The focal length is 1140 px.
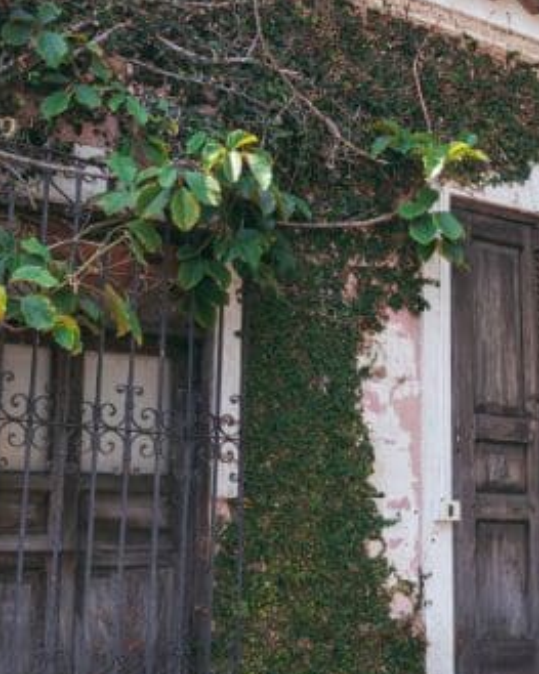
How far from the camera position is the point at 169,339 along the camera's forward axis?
421 centimetres

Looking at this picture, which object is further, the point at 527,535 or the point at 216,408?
the point at 527,535

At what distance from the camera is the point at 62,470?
3.81m

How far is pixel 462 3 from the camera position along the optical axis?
4.96 metres

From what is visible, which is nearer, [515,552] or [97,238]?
[97,238]

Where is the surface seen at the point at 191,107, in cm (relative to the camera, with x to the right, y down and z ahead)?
(-29, -85, 422)

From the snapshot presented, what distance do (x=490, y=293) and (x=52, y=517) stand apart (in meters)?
2.22

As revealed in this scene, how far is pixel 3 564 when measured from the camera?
3.81 metres

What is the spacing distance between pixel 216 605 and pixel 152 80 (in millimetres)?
1892

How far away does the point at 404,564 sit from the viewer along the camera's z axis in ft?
14.7

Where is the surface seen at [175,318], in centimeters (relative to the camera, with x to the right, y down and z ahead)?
(-35, -7, 421)

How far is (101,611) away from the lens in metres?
3.94

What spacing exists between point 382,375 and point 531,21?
1.90m

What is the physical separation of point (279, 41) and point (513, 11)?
1.28m

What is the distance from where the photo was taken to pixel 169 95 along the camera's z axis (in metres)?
4.19

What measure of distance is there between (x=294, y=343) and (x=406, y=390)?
574 mm

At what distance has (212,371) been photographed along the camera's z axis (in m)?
4.16

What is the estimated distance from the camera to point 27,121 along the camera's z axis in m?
3.89

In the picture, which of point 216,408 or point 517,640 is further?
point 517,640

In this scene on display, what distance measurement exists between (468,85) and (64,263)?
90.0 inches

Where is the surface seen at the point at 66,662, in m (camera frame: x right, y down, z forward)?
(-0.67, 1.08, 3.85)
